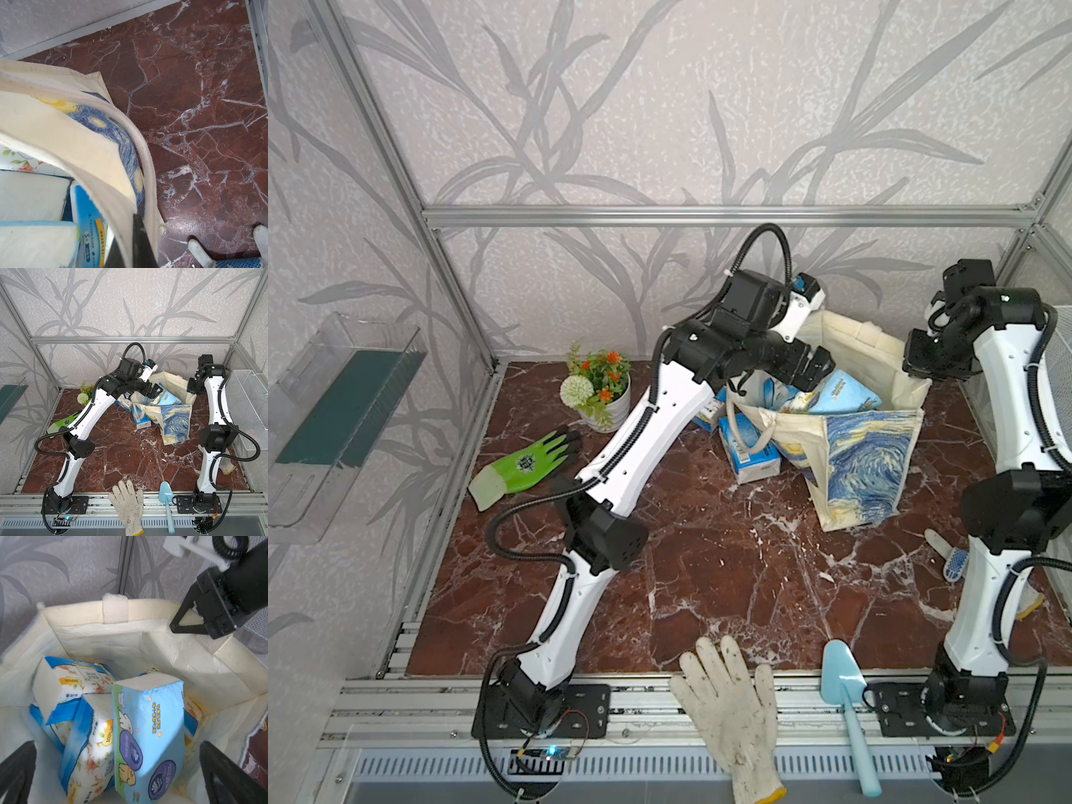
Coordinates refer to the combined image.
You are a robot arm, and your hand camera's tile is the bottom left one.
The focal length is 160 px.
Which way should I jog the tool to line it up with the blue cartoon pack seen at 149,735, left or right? right
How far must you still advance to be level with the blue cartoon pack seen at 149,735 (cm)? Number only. 6.1
